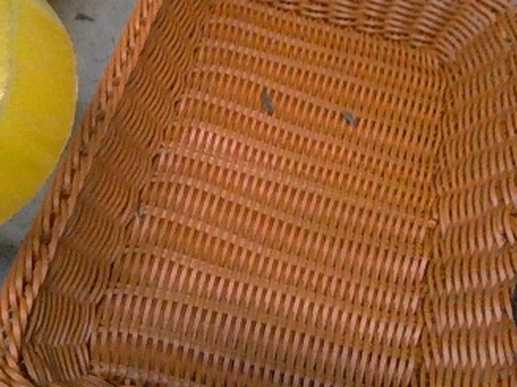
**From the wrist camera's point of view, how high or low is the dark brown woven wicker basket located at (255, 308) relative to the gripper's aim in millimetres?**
Down by 168 mm

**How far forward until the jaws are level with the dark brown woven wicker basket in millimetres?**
Around 160 mm

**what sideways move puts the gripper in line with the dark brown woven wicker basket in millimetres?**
Right by 25 mm

